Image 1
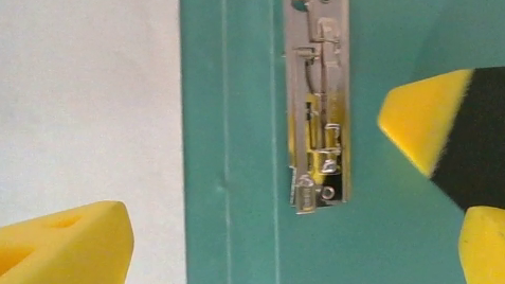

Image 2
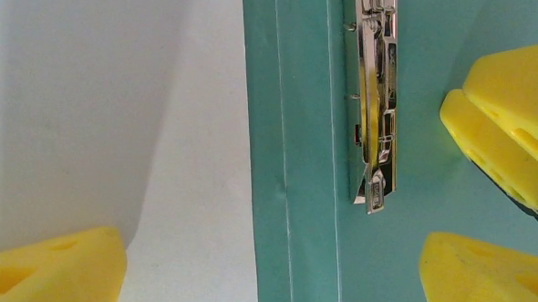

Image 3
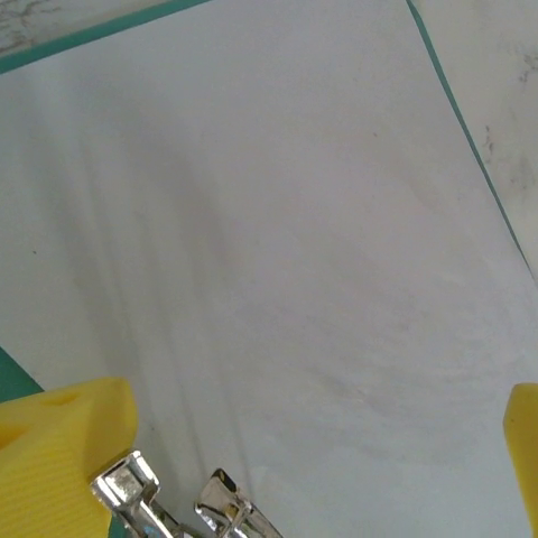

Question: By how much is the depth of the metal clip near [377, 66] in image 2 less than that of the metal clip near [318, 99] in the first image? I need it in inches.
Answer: 2.2 inches.

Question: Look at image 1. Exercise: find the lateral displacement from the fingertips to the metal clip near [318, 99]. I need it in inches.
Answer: 0.3 inches to the right.

